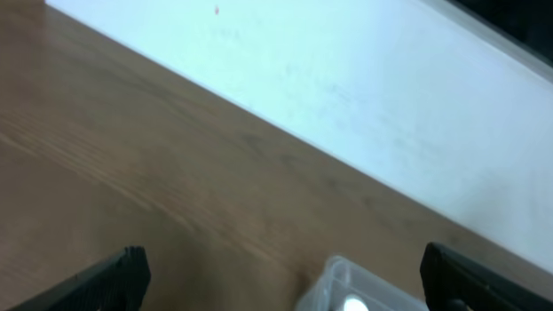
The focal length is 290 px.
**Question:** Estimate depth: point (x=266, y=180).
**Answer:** 51.6 cm

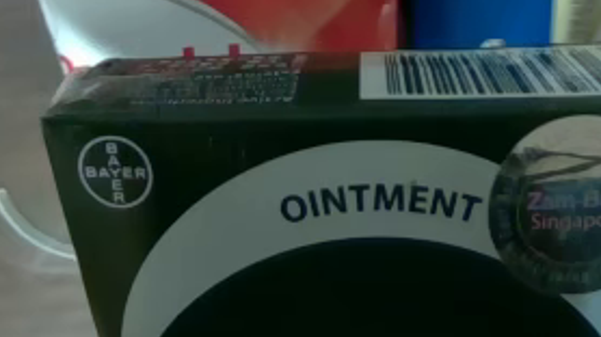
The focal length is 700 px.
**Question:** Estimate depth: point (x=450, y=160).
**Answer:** 6.5 cm

